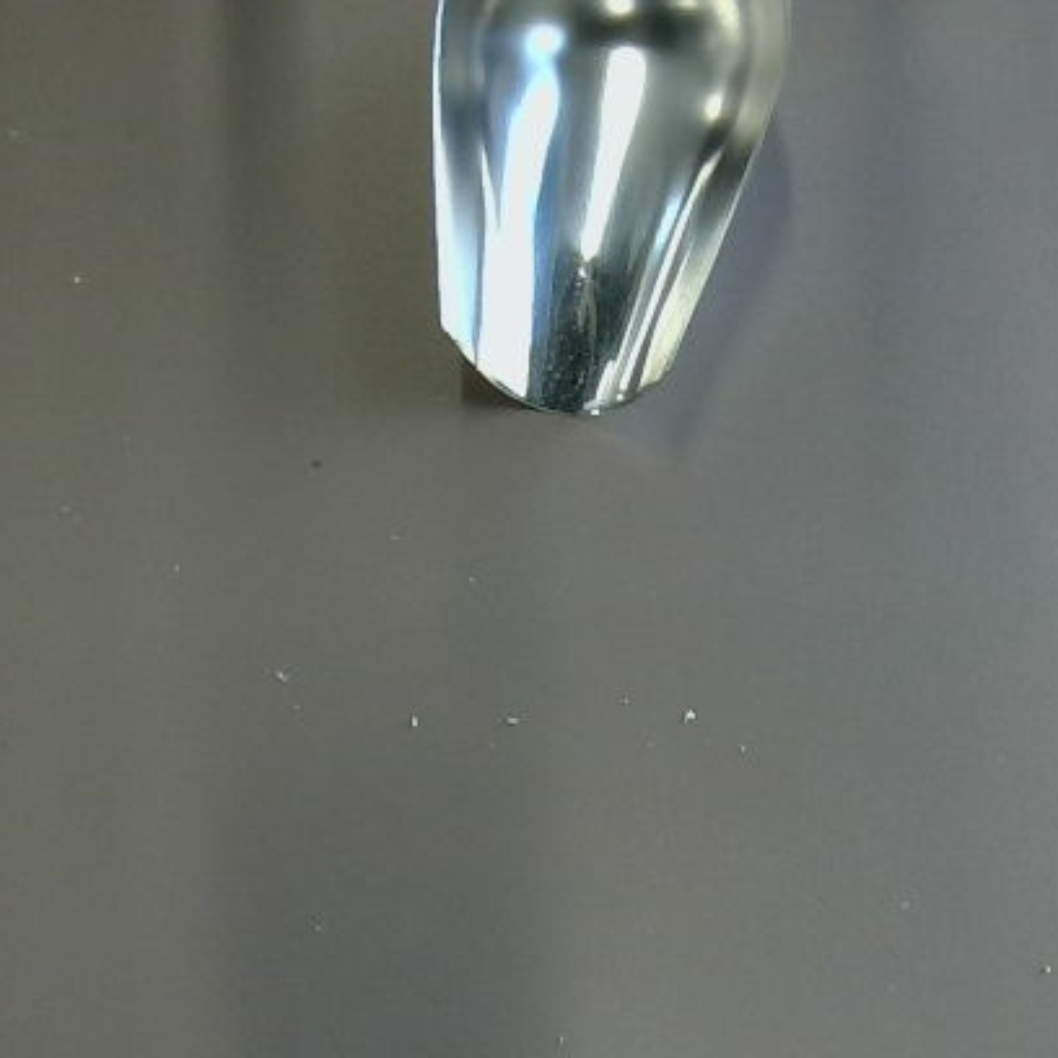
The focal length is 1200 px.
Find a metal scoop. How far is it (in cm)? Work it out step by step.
Position in the image: (600, 123)
Edges: (436, 206), (732, 206)
Apparent size = 732 − 436 = 296 px
Real size ≈ 8.2 cm
Depth = focal length × real size / apparent size = 1200 × 8.2 / 296 = 33.2 cm
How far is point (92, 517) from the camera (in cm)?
36.3
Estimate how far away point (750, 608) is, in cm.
34.6
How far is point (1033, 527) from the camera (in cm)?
34.1
